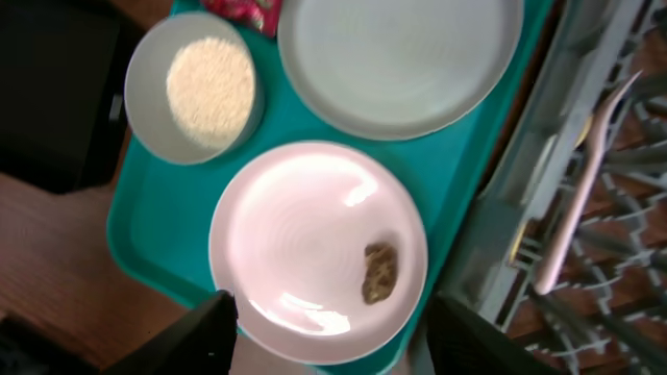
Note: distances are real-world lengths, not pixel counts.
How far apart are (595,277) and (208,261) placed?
0.319m

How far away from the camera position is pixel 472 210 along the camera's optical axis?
0.847ft

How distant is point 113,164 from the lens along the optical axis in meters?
0.338

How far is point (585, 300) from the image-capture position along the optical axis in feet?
0.817

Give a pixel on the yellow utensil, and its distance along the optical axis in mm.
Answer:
(584, 188), 209 mm

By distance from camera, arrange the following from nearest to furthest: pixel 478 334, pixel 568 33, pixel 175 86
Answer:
pixel 478 334
pixel 568 33
pixel 175 86

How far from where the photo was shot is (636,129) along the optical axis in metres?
0.237

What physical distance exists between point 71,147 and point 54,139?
23 mm

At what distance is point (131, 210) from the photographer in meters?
0.336

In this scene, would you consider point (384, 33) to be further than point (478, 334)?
Yes

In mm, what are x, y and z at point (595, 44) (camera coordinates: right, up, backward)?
(136, 73, -172)

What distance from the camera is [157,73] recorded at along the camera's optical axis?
0.992 feet

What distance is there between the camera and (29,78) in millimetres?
355

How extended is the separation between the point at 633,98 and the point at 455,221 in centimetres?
14.8

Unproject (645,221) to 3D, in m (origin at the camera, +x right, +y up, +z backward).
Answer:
(0.226, -0.026, -0.240)

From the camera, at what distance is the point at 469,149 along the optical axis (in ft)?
0.883

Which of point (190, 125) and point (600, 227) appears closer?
point (600, 227)

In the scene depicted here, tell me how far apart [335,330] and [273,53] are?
251 millimetres
